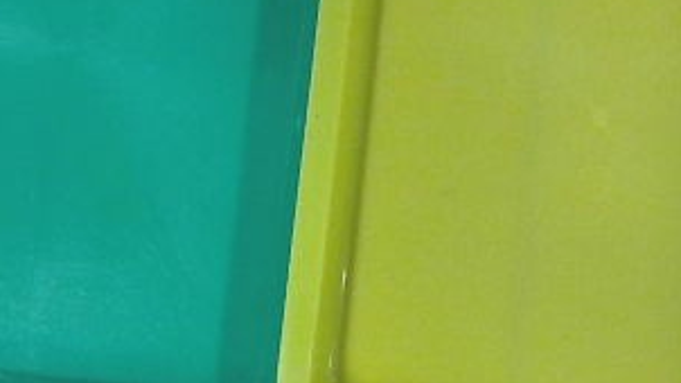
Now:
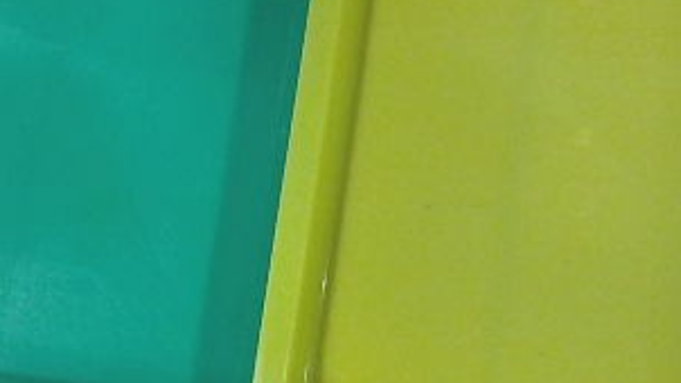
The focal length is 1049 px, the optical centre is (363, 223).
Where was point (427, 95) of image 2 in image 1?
[440, 82]
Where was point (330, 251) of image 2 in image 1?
[348, 241]
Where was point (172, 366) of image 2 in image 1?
[195, 361]
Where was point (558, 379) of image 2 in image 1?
[581, 362]
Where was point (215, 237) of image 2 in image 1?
[233, 231]
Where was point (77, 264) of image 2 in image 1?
[97, 263]
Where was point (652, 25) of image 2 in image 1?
[665, 4]
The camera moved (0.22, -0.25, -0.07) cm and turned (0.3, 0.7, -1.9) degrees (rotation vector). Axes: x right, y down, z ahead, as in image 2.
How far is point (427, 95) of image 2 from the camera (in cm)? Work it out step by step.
In image 1: (440, 82)
Lens distortion: small
With the camera's turn undone = (440, 82) rotated by (-0.3, -0.7, 1.9) degrees = (432, 90)
Shift in x = 432 - 427 = 5 px, too small to triangulate
Depth by eye ≈ 47.5 cm
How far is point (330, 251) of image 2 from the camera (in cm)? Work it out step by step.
In image 1: (348, 241)
Lens distortion: small
With the camera's turn undone = (348, 241) rotated by (-0.3, -0.7, 1.9) degrees = (334, 246)
Shift in y = 246 - 251 = -5 px, too small to triangulate
Depth by eye ≈ 46.3 cm
